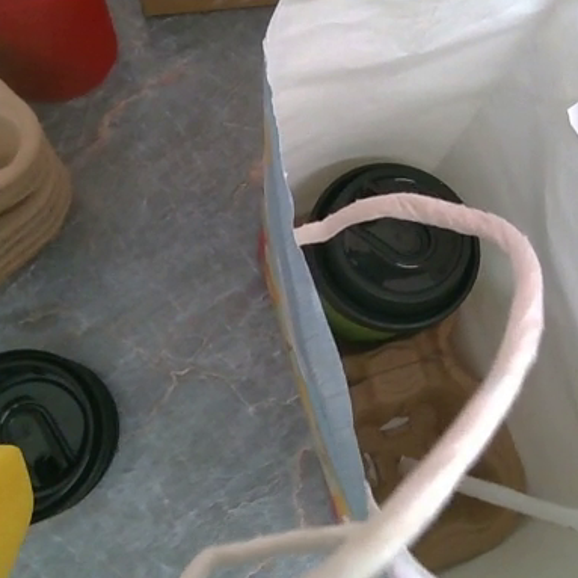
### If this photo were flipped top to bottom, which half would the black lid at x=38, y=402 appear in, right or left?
left

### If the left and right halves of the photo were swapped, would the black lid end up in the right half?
yes

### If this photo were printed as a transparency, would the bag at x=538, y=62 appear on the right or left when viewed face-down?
left

